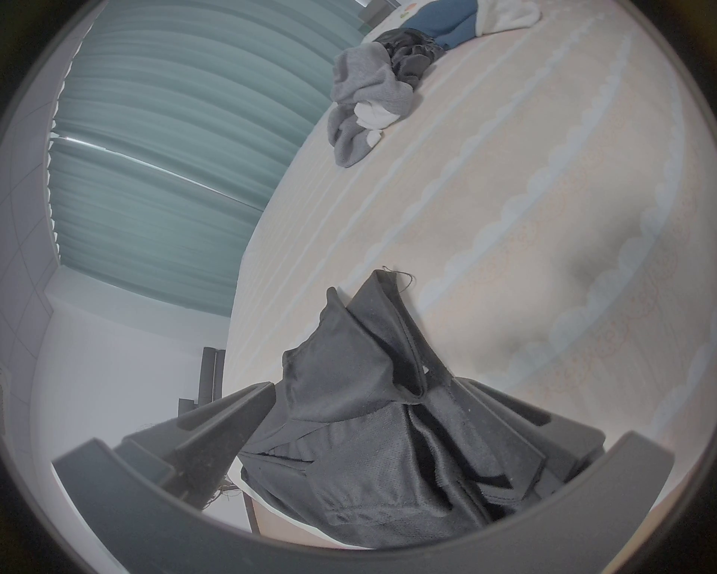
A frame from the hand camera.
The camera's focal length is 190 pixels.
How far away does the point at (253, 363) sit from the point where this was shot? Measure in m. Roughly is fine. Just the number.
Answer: 0.45
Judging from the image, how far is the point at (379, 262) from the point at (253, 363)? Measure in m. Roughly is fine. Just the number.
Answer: 0.45
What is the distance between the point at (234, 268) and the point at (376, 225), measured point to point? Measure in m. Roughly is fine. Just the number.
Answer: 2.08
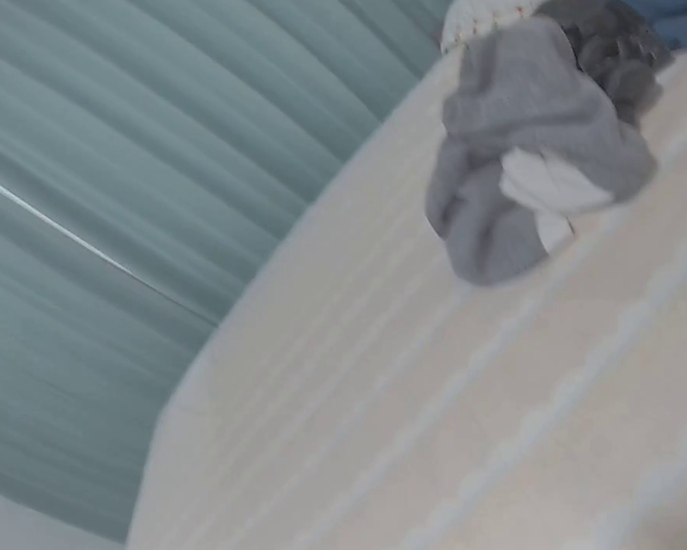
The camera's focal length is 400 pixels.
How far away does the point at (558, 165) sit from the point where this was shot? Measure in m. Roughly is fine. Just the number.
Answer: 0.30
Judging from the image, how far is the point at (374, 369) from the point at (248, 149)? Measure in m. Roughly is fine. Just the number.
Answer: 1.23
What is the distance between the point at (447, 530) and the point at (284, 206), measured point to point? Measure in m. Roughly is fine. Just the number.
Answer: 1.39
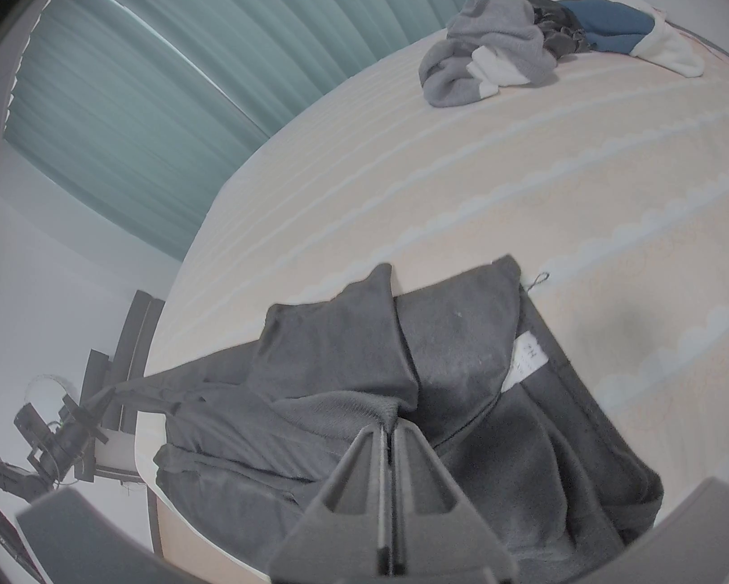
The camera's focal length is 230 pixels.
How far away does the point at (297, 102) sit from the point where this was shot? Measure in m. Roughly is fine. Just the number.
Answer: 1.12
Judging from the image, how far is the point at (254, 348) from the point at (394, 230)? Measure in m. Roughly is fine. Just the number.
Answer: 0.18
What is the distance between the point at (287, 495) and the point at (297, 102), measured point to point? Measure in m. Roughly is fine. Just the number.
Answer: 1.63
